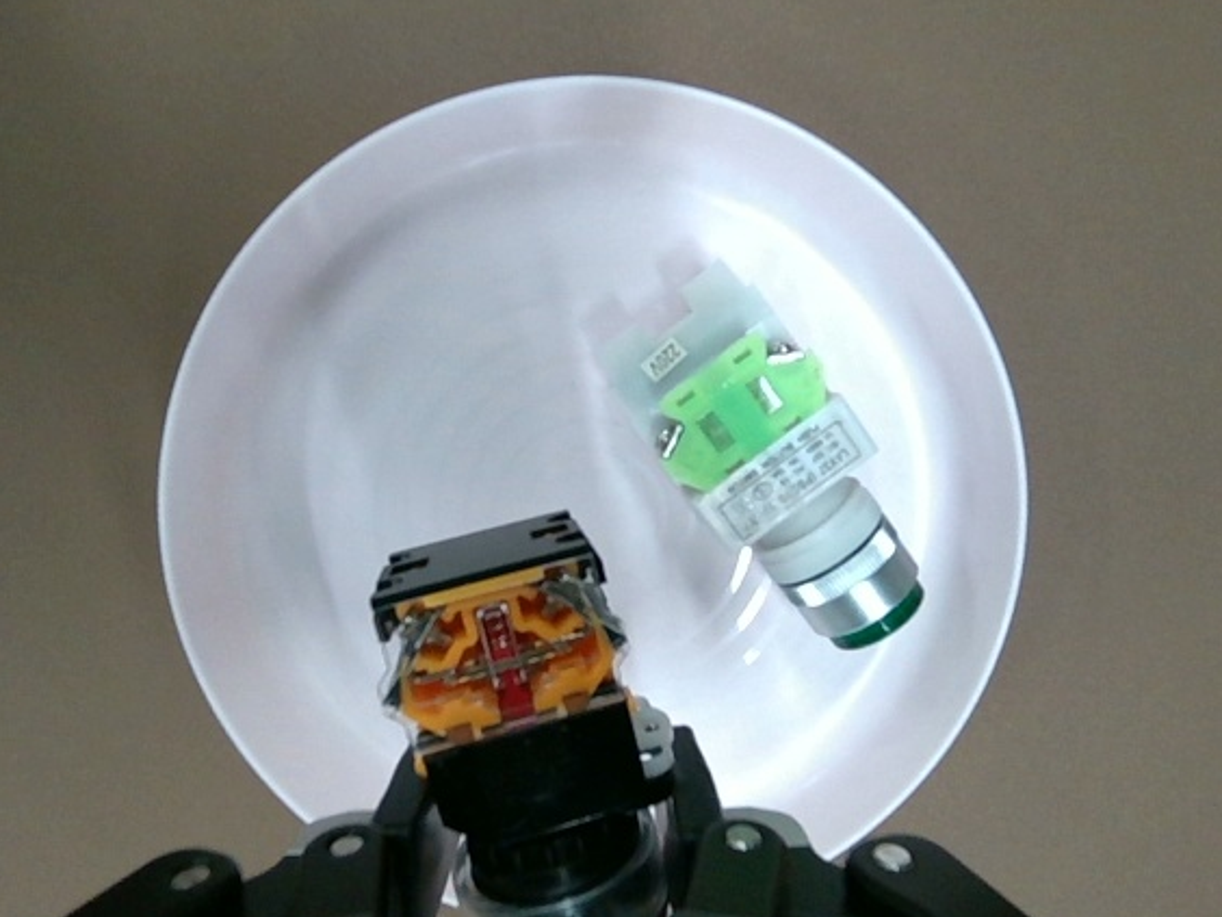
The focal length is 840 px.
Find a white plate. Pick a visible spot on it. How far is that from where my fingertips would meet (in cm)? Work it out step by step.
Where the fingertips would meet: pixel (556, 768), depth ≈ 16.4 cm
White plate: pixel (393, 384), depth ≈ 18.8 cm
Ahead = object depth − fingertip depth = 18.8 − 16.4 = 2.4 cm
Right of the fingertips ≈ -3.8 cm
Down from the fingertips ≈ -7.7 cm
Straight-line distance = √(ahead² + right² + down²) = √(2.4² + (-3.8)² + (-7.7)²) = 8.9 cm
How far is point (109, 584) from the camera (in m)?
0.20
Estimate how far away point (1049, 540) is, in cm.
19.8
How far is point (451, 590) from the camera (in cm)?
12.3
